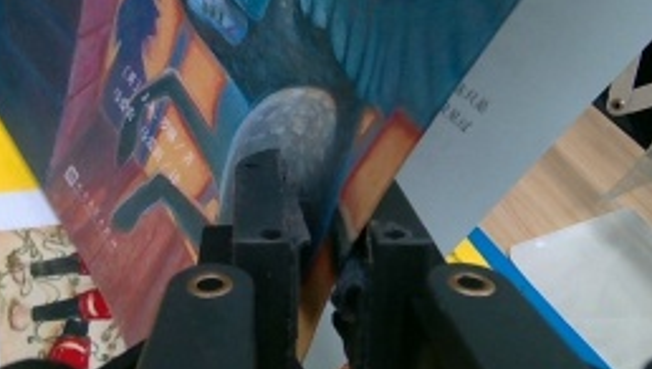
[INFO] point [294, 92] depth: 0.10 metres.
[INFO] further back: point [456, 347] or point [266, 120]: Point [266, 120].
[INFO] point [339, 69] depth from viewpoint: 0.09 metres.
[INFO] point [276, 51] camera distance: 0.10 metres.
[INFO] viewer distance to point [77, 221]: 0.16 metres.
[INFO] point [430, 342] distance to camera: 0.07 metres.
